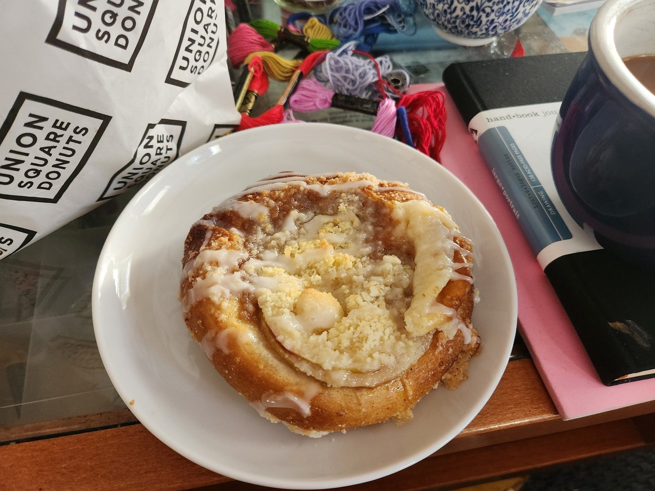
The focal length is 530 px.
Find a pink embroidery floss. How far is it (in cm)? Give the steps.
Pixel: (245, 44)
Endpoints: (227, 50), (262, 37)
Apparent size = sqrt((262 - 227)**2 + (50 - 37)**2) = 37 px
Actual size ~ 2.4 cm
Depth = focal length * actual size / apparent size = 530 * 2.4 / 37 = 34.4 cm
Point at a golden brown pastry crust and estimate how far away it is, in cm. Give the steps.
Pixel: (267, 361)
Endpoints: (183, 264), (440, 379)
Apparent size = sqrt((440 - 183)**2 + (379 - 264)**2) = 282 px
Actual size ~ 11.3 cm
Depth = focal length * actual size / apparent size = 530 * 11.3 / 282 = 21.2 cm
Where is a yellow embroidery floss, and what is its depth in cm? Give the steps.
Pixel: (275, 65)
Endpoints: (248, 55), (294, 71)
Apparent size = sqrt((294 - 248)**2 + (71 - 55)**2) = 49 px
Actual size ~ 3.1 cm
Depth = focal length * actual size / apparent size = 530 * 3.1 / 49 = 33.5 cm
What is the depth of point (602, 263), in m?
0.248
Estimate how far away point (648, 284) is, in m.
0.241
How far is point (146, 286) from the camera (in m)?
0.250
